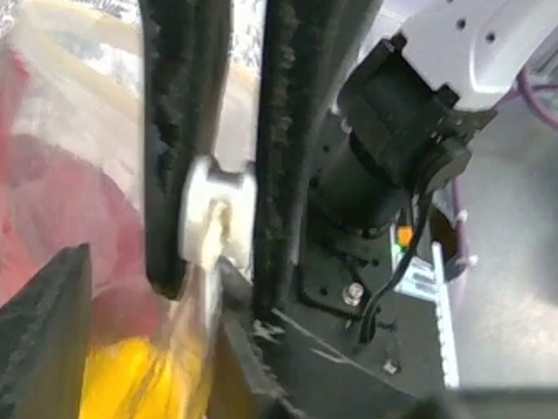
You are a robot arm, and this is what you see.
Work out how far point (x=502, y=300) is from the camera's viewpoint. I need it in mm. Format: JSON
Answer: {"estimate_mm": 585}
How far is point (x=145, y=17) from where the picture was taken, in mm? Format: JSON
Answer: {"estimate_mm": 92}
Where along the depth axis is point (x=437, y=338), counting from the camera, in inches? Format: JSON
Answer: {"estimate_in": 20.9}
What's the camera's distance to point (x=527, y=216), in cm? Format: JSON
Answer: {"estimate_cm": 66.4}
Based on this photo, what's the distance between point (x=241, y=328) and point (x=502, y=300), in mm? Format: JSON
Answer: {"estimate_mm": 517}
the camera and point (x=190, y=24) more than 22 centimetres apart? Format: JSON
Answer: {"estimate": false}
